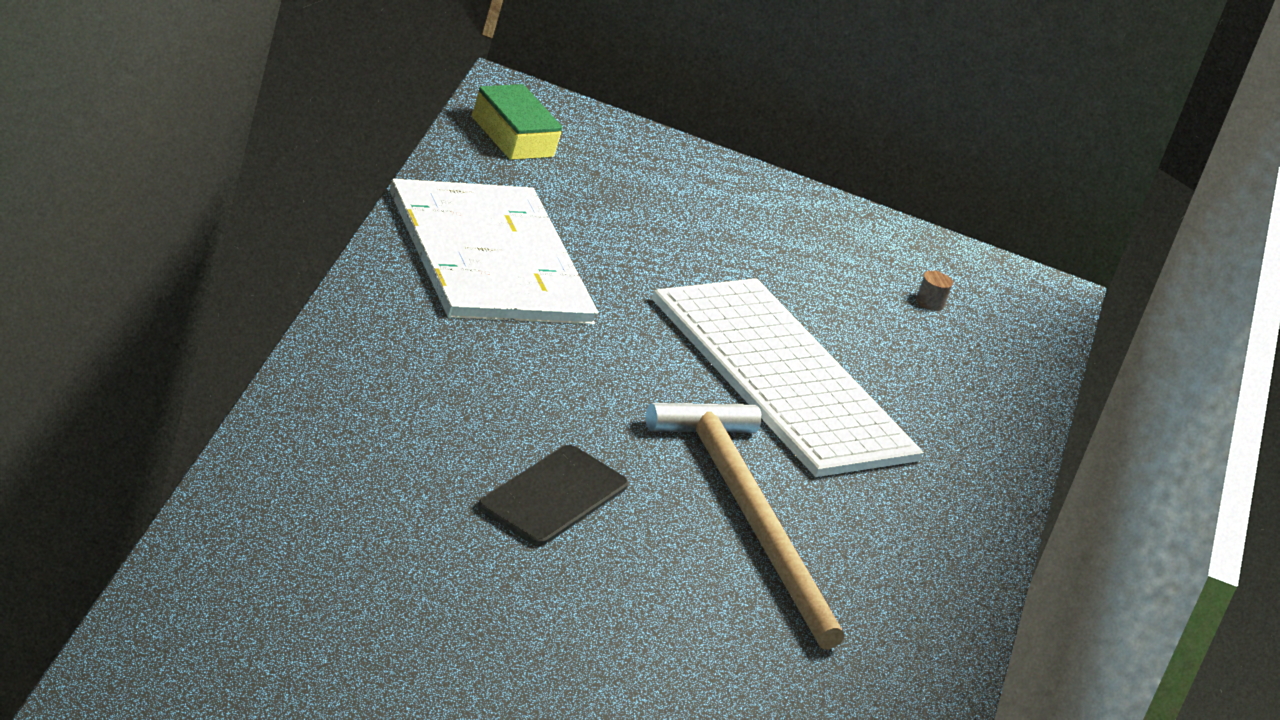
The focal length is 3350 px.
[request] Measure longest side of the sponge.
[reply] 0.3ft
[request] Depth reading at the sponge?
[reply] 11.6ft
